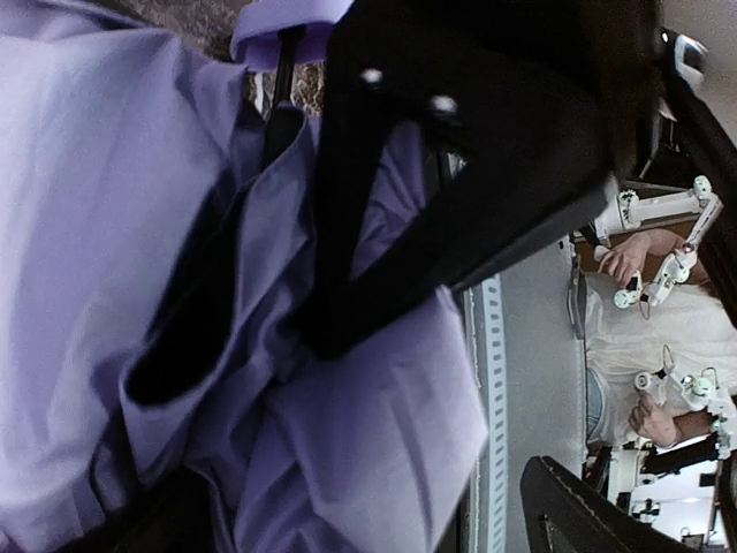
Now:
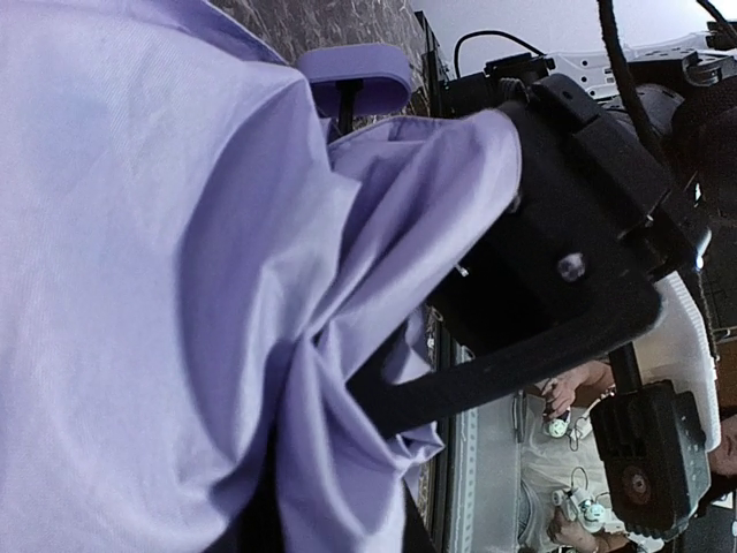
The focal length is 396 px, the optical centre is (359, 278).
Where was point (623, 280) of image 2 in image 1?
moved
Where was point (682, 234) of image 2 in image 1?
moved
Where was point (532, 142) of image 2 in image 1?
moved
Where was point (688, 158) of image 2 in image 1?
out of view
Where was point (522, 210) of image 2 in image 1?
moved
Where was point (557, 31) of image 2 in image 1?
out of view
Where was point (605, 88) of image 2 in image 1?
out of view
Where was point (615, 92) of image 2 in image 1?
out of view
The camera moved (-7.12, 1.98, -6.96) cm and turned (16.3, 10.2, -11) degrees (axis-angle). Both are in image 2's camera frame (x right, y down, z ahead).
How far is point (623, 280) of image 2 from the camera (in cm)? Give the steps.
Same point in image 1: it moved, so can't triangulate
Estimated depth ≈ 7.5 cm
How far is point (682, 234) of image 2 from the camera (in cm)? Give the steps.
Same point in image 1: it moved, so can't triangulate
Estimated depth ≈ 7.2 cm
